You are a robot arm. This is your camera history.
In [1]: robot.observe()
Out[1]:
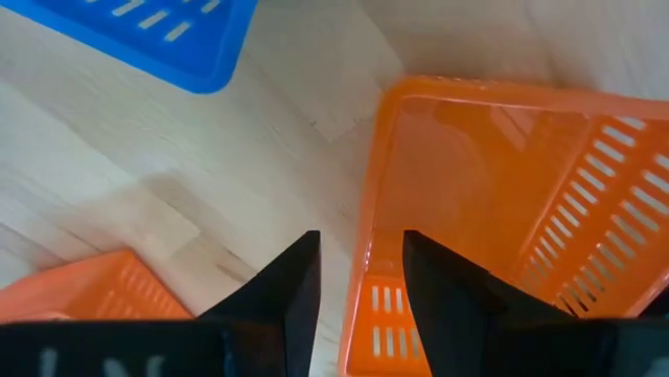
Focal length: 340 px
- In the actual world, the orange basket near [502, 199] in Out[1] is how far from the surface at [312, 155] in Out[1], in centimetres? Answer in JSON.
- {"result_cm": 9.5}
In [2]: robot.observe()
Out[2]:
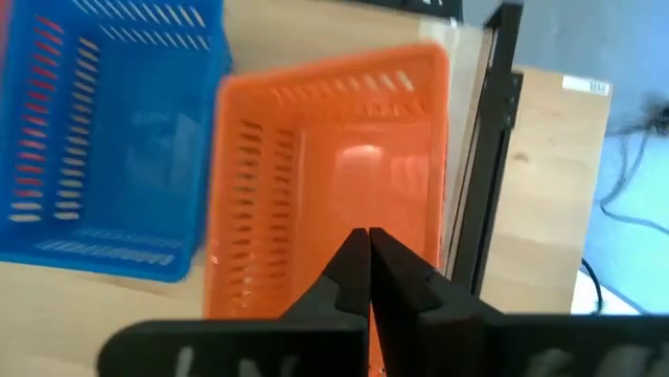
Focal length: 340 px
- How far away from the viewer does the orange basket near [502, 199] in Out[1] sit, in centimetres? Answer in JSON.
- {"result_cm": 16.5}
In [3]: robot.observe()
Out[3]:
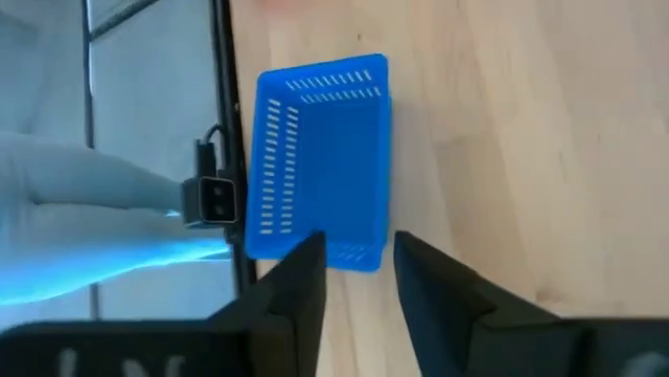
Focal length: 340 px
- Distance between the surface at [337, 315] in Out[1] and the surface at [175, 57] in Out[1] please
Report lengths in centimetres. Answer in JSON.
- {"result_cm": 19.2}
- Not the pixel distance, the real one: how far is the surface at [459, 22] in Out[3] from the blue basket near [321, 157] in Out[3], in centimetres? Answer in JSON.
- {"result_cm": 15.9}
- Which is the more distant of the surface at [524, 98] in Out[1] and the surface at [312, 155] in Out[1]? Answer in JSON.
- {"result": "surface at [312, 155] in Out[1]"}
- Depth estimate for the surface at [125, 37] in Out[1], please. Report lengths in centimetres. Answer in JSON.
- {"result_cm": 8.7}
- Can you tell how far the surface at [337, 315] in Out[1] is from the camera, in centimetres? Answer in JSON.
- {"result_cm": 23.0}
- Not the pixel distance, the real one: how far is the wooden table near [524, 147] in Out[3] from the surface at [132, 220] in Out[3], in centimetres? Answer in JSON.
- {"result_cm": 82.8}
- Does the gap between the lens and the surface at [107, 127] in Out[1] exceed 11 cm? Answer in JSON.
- {"result": true}
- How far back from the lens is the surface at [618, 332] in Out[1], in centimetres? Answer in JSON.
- {"result_cm": 3.6}
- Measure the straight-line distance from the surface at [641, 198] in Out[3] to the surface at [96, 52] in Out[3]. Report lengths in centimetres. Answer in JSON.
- {"result_cm": 264.8}
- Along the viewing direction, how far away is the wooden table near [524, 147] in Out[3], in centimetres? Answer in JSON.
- {"result_cm": 24.0}
